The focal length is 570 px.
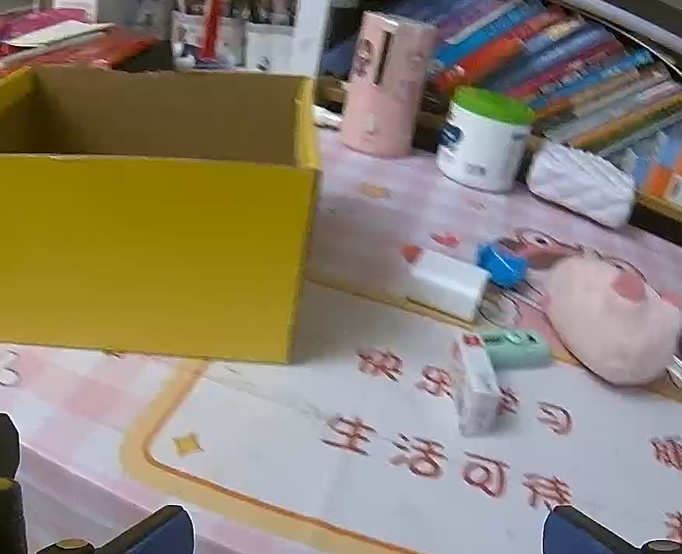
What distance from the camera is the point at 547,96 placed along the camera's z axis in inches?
28.55

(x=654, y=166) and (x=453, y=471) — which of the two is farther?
(x=654, y=166)

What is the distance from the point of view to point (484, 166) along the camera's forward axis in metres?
0.618

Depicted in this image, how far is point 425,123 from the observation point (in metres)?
0.725

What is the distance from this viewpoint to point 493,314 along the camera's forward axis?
1.368 feet

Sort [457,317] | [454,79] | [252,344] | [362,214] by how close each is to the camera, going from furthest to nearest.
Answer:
[454,79]
[362,214]
[457,317]
[252,344]

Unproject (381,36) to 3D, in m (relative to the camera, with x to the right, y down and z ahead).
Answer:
(0.041, -0.266, 0.599)

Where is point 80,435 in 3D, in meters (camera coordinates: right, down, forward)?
(-0.129, 0.073, 0.258)

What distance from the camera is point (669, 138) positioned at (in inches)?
25.42

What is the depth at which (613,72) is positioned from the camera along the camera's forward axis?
0.679m

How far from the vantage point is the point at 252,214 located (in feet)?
0.912

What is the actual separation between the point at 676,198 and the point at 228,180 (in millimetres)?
629

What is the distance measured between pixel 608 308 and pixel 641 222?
42.5 cm

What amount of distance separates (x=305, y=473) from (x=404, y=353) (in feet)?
0.389

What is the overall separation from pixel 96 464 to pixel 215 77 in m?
0.312

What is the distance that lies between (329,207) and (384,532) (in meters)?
0.334

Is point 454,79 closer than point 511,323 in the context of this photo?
No

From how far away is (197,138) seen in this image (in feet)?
1.514

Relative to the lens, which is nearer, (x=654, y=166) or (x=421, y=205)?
(x=421, y=205)

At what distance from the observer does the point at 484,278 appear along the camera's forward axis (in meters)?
0.403

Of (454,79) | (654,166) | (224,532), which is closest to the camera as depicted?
(224,532)

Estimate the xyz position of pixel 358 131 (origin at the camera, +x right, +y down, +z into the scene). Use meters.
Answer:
(0.019, -0.170, 0.660)

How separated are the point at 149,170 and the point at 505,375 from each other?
245mm
